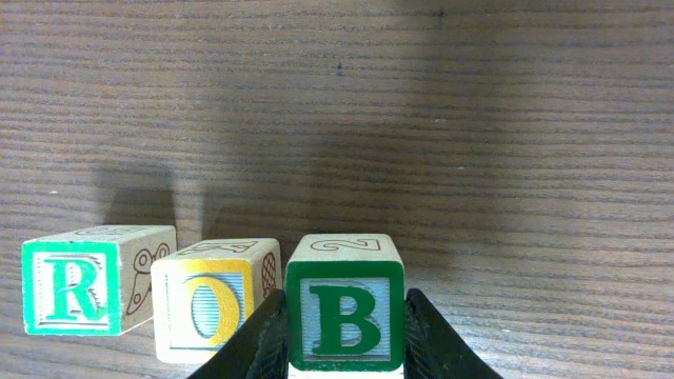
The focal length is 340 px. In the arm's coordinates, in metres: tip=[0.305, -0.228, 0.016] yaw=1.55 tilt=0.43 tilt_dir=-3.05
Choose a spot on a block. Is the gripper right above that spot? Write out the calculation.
Block: at (344, 270)
Where the gripper would land: (336, 310)
Gap right in the picture ≈ 0.003 m
Gap up in the picture ≈ 0.015 m
Picture right, in the arm's axes = (cos(yaw), sin(yaw)) = (cos(1.55), sin(1.55)) = (0.021, 1.000)
Picture up, in the arm's axes = (-sin(yaw), cos(yaw)) = (-1.000, 0.021)
Move = gap right × picture right + gap up × picture up = 0.003 × (0.021, 1.000) + 0.015 × (-1.000, 0.021) = (-0.015, 0.003) m
New position = tip + move = (0.305, -0.228) + (-0.015, 0.003) = (0.290, -0.225) m
Length of the move = √((-0.015)² + 0.003²) = 0.015 m
Lined up (within 0.02 m)? 0.015 < 0.02, so yes
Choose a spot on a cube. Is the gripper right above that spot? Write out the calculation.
Cube: at (214, 280)
Where the gripper would land: (336, 310)
Gap right in the picture ≈ -0.033 m
Gap up in the picture ≈ 0.008 m
Picture right, in the arm's axes = (cos(yaw), sin(yaw)) = (cos(1.55), sin(1.55)) = (0.021, 1.000)
Picture up, in the arm's axes = (-sin(yaw), cos(yaw)) = (-1.000, 0.021)
Move = gap right × picture right + gap up × picture up = -0.033 × (0.021, 1.000) + 0.008 × (-1.000, 0.021) = (-0.009, -0.033) m
New position = tip + move = (0.305, -0.228) + (-0.009, -0.033) = (0.296, -0.261) m
Length of the move = √((-0.009)² + (-0.033)²) = 0.034 m
Lined up (within 0.02 m)? 0.034 ≥ 0.02, so no
